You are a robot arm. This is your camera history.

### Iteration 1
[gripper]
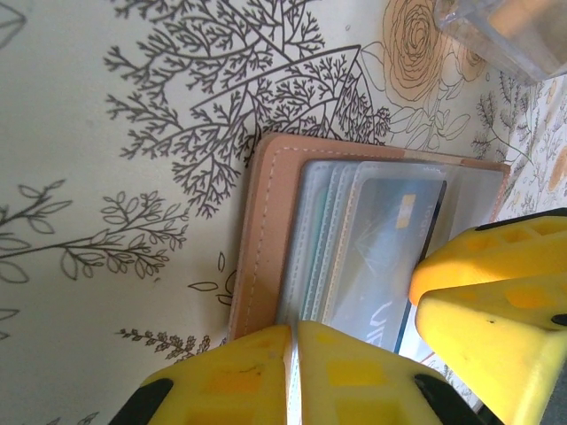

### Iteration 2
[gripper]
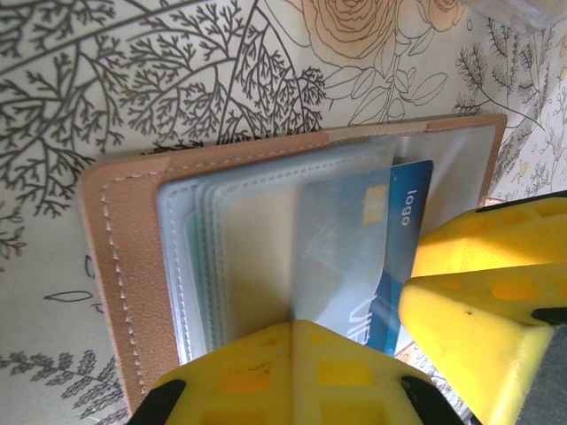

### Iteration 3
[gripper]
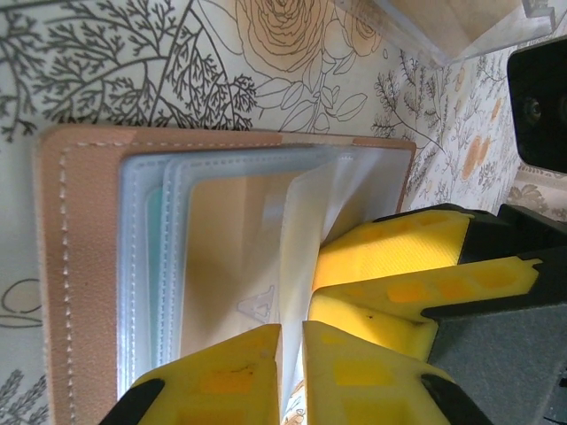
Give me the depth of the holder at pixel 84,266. 70 millimetres or so.
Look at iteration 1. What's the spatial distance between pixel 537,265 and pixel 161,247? Roughly 120 millimetres in a straight line.
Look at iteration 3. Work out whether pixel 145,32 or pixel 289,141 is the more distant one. Pixel 289,141, by depth.
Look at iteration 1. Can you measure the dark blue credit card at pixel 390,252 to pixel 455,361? My estimate is 37 millimetres.
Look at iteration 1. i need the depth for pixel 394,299 I'd estimate 130 millimetres.
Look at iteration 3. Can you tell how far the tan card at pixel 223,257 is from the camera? It's roughly 100 millimetres from the lens.
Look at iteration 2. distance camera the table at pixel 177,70 65 millimetres or so.
